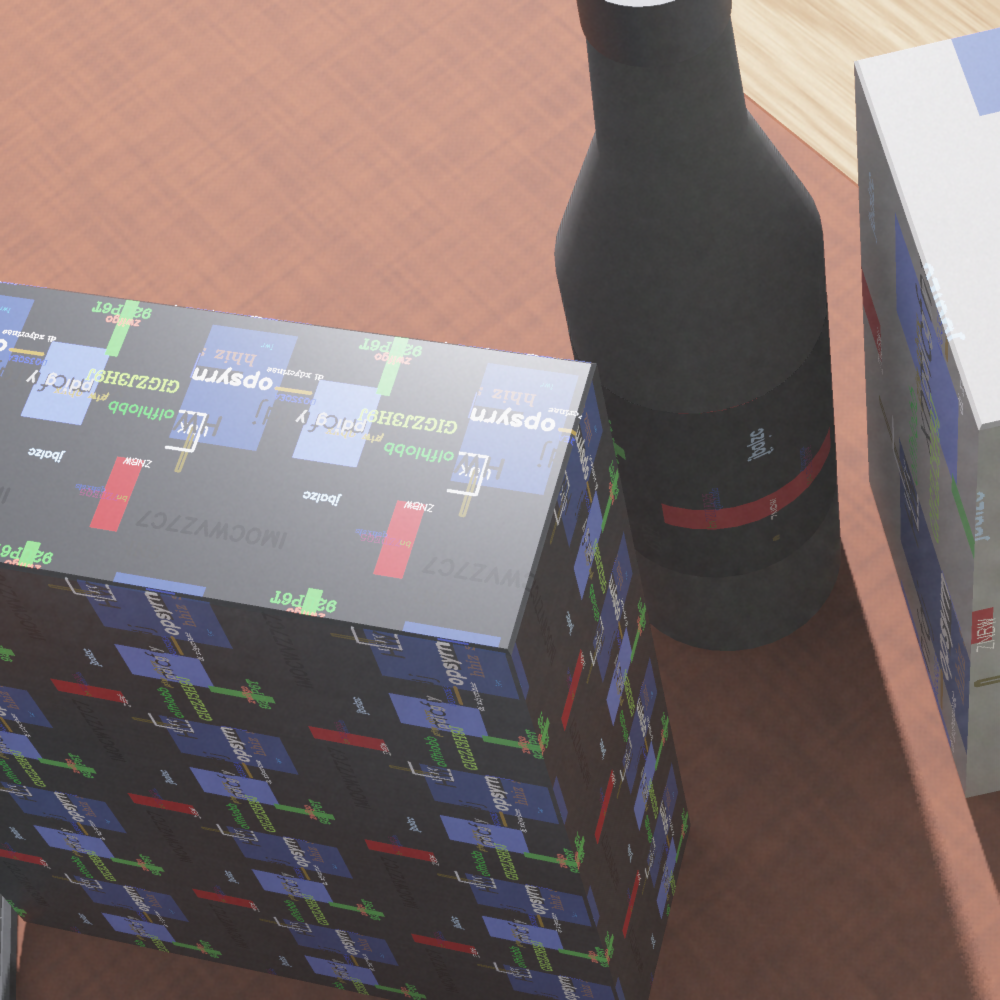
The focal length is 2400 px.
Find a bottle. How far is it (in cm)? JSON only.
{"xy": [703, 328], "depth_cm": 51.4}
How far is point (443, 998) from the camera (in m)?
0.58
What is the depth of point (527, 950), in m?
0.54
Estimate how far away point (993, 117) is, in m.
0.50
